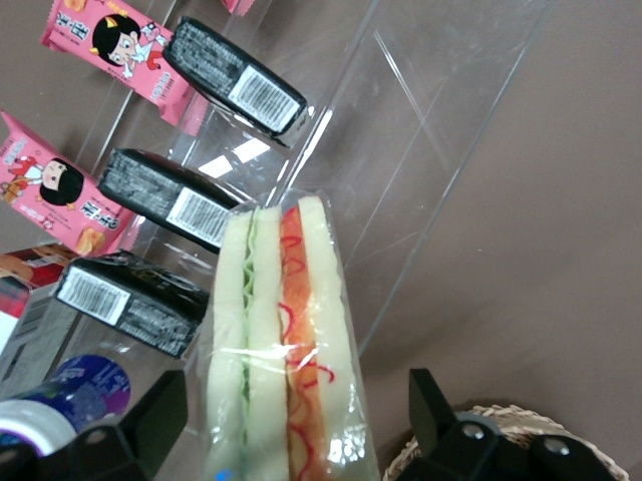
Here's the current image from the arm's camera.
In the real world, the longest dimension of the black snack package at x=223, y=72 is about eight centimetres.
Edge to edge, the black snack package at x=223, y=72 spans three centimetres.
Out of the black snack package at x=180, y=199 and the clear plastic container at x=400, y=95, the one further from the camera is the clear plastic container.
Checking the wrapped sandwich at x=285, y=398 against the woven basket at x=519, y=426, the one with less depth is the wrapped sandwich.
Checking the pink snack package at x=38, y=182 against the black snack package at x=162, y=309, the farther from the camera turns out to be the pink snack package.
